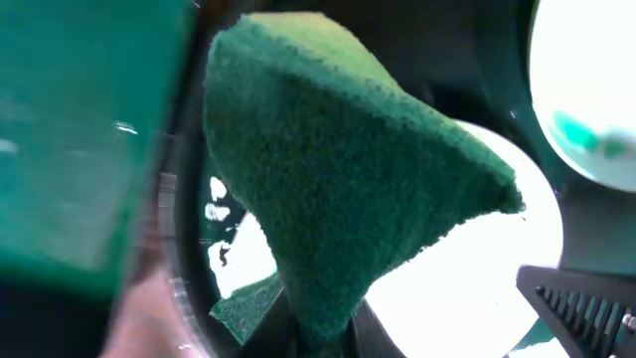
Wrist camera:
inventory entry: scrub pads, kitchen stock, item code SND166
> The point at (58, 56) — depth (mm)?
approximately 145 mm
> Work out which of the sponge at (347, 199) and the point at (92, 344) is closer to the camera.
the sponge at (347, 199)
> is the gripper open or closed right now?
closed on something
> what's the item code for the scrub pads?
the item code is SND166.
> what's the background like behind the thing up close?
it's a dark area with round white shapes on it and a blurry teal patch off to the left.
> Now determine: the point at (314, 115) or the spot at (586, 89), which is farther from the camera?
the spot at (586, 89)
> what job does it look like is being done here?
probably wiping or washing dishes
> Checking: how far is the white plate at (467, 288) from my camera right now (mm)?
approximately 210 mm
